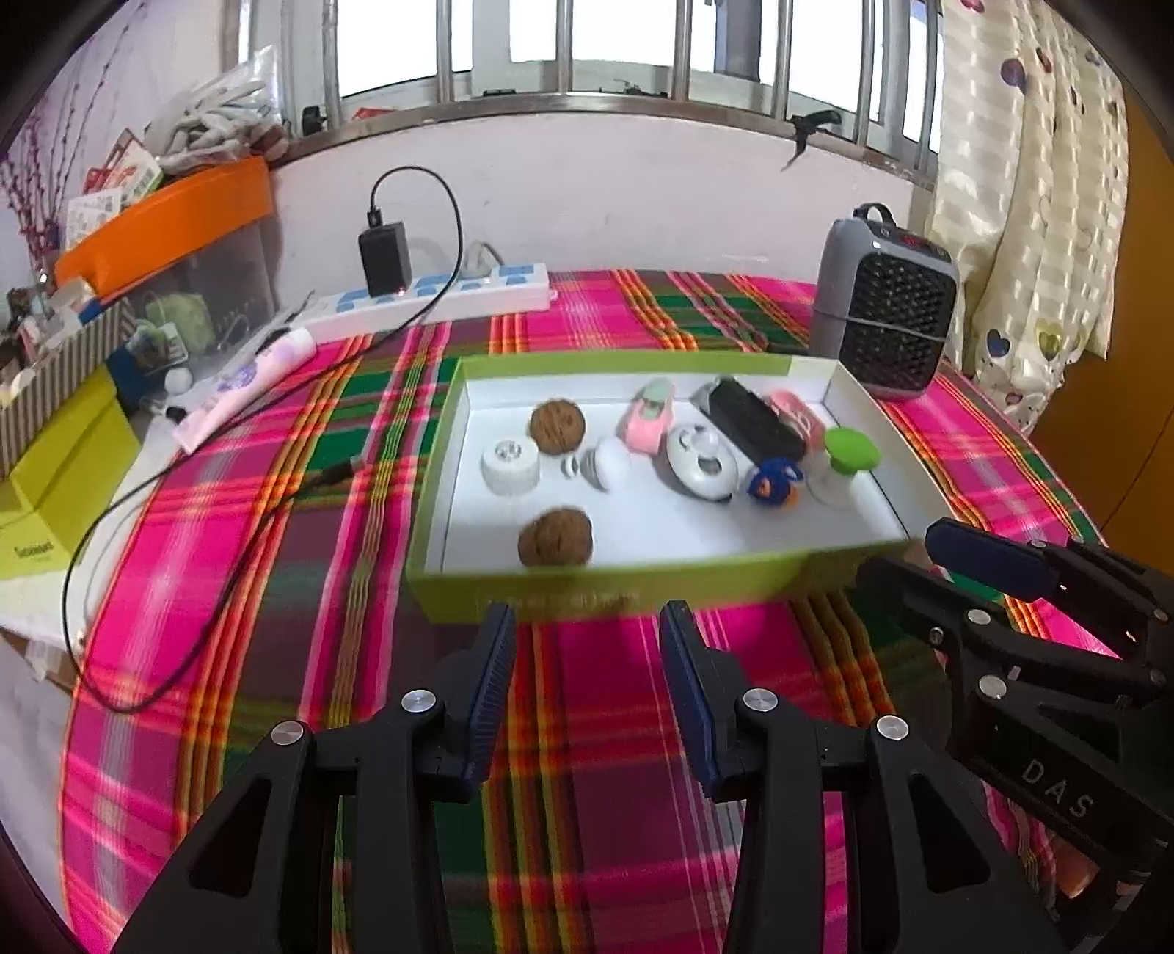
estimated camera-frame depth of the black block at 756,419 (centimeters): 22.7
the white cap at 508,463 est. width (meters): 0.029
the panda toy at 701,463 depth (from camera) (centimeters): 20.4
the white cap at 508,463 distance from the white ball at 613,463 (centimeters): 4.9
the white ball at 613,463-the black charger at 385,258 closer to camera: white ball
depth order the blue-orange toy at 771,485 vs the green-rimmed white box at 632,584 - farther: blue-orange toy
